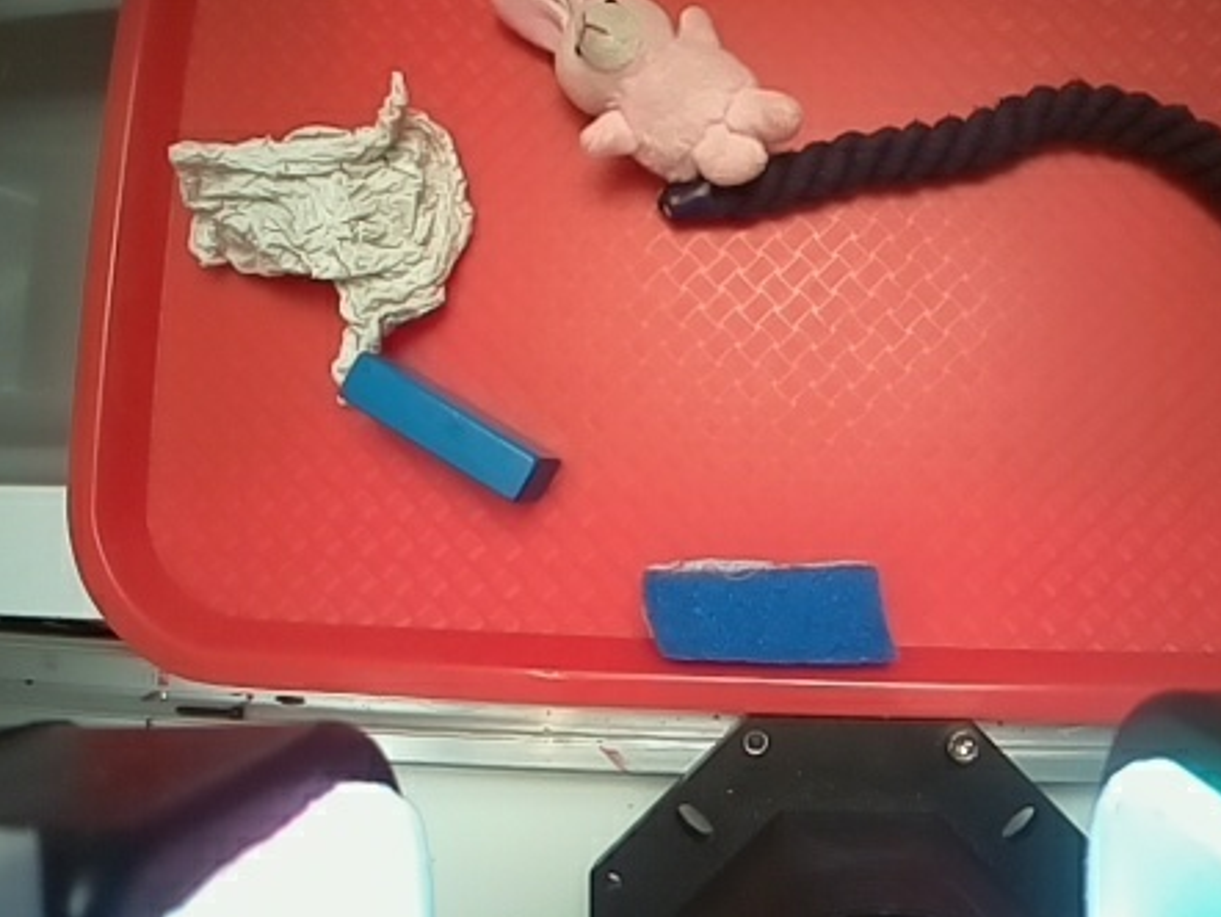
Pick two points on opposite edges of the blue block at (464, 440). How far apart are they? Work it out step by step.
Real size ≈ 6.5 cm
Endpoints: (349, 370), (543, 488)
Apparent size = √((543 − 349)² + (488 − 370)²) = 227 px
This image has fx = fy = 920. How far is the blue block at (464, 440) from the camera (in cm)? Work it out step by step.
Distance = focal length × real size ÷ apparent size = 920 × 6.5 ÷ 227 = 26.3 cm
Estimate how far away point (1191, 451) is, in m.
0.28
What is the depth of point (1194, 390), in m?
0.28
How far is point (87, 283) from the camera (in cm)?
27.8
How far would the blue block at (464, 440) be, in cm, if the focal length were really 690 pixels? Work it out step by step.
Distance = focal length × real size ÷ apparent size = 690 × 6.5 ÷ 227 = 19.8 cm
